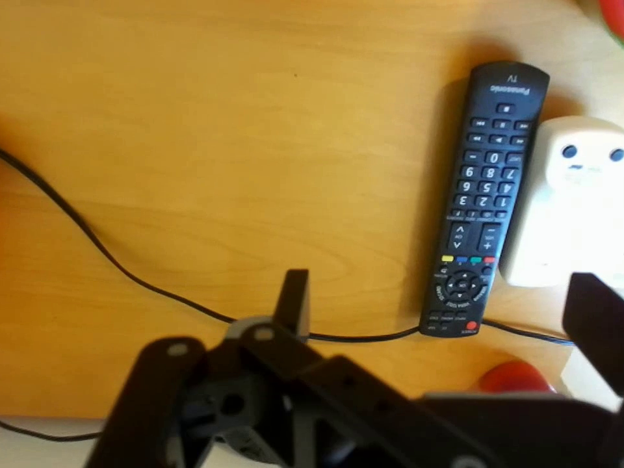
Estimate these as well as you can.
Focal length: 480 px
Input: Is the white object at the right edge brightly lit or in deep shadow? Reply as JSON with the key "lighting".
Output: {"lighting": "brightly lit"}
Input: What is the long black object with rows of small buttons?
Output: A Panasonic TV remote control
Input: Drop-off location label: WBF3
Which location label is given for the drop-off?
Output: The drop-off location label is WBF3.
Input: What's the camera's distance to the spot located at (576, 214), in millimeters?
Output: Roughly 321mm
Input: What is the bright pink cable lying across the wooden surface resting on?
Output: The cable is black, not pink, and it rests on the wooden surface.
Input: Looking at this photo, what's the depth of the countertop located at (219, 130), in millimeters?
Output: Roughly 318mm
